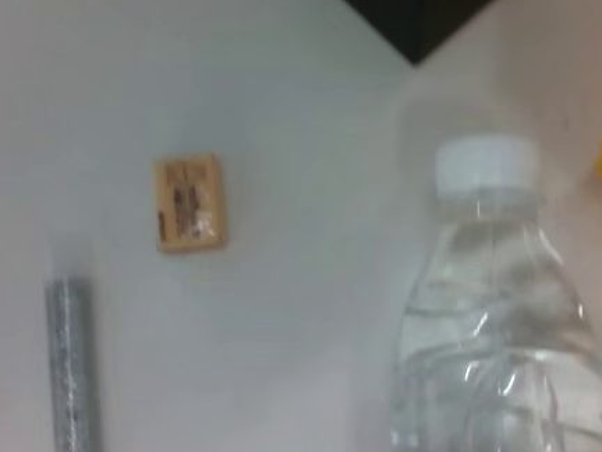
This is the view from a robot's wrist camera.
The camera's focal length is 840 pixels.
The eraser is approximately 2.3 centimetres in width.
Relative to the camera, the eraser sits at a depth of 28.3 centimetres.
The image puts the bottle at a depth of 22.3 centimetres.
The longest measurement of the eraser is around 3.2 centimetres.
